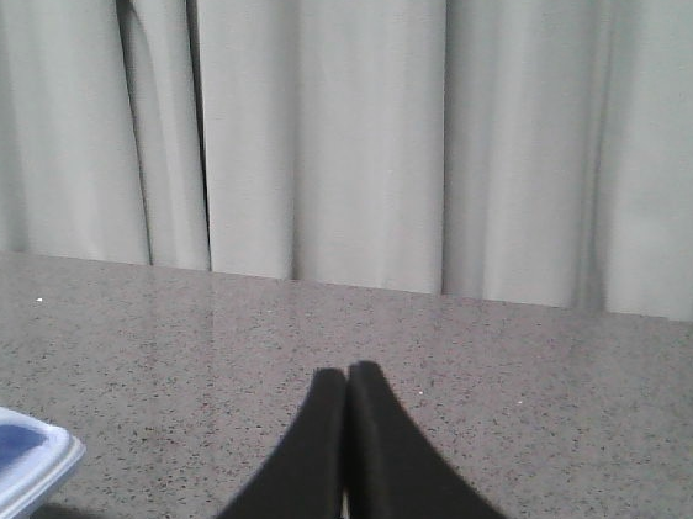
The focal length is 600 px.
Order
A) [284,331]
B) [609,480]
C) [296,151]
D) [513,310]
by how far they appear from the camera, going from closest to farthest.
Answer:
[609,480] < [284,331] < [513,310] < [296,151]

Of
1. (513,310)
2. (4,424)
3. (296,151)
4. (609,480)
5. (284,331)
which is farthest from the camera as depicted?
(296,151)

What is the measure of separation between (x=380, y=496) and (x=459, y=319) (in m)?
0.53

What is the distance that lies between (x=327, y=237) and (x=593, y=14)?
0.35 metres

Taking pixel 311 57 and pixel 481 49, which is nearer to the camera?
pixel 481 49

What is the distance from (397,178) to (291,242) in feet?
0.48

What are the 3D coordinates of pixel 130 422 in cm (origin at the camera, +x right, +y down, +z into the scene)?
(-14.6, 11.0, 41.4)

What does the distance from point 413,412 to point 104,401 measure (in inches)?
8.74

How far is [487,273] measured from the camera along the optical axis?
0.65m

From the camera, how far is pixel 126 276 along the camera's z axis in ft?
2.21

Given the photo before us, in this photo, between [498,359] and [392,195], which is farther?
[392,195]

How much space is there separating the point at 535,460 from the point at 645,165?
33.9 cm

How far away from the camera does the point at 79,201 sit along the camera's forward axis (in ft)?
2.34

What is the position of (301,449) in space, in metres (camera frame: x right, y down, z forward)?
(-0.006, 0.026, 0.084)

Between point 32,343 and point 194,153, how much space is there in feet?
0.85

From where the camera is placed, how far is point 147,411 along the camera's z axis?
0.43 metres

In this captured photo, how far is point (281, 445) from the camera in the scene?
0.09 m

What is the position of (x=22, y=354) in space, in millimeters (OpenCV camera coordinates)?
(-264, 77, 499)

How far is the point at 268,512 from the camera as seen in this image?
2.74 inches

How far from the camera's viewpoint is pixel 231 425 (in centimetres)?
41.4

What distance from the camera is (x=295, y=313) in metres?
0.59

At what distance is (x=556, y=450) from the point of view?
40.2 cm

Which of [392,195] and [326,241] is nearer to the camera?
[392,195]
